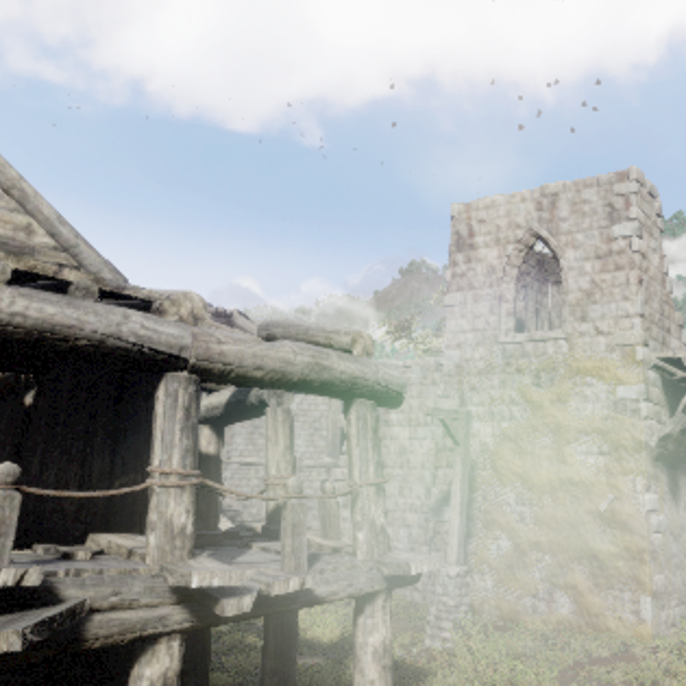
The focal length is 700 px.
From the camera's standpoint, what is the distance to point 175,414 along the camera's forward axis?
25.0ft

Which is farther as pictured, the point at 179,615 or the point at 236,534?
the point at 236,534

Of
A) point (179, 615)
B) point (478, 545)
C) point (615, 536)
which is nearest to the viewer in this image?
point (179, 615)

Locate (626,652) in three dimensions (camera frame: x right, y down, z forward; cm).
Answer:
(598, 637, 1475)

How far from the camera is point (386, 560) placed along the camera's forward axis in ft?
27.4

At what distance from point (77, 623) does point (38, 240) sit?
15.7ft

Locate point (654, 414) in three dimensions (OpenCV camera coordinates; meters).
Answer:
(7.73, 1.80, 16.56)

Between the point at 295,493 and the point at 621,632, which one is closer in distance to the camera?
the point at 295,493

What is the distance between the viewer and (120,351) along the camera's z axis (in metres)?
7.42

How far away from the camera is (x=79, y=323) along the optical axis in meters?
7.20

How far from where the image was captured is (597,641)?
1534cm

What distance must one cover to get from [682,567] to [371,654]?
12041mm

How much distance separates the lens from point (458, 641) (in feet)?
52.2

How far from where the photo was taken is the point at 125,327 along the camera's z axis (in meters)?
7.45

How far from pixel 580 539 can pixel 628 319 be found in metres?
5.36

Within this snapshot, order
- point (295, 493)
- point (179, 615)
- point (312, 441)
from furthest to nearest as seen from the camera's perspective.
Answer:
point (312, 441)
point (295, 493)
point (179, 615)

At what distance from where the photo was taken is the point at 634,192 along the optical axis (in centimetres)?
1699

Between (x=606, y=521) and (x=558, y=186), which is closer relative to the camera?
(x=606, y=521)

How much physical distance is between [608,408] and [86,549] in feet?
41.0

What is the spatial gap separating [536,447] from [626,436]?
7.98ft

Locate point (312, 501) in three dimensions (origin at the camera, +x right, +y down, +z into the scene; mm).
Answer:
(-857, 6009, 29290)

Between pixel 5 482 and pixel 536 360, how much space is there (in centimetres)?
1399

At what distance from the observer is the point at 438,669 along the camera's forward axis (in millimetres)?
15562
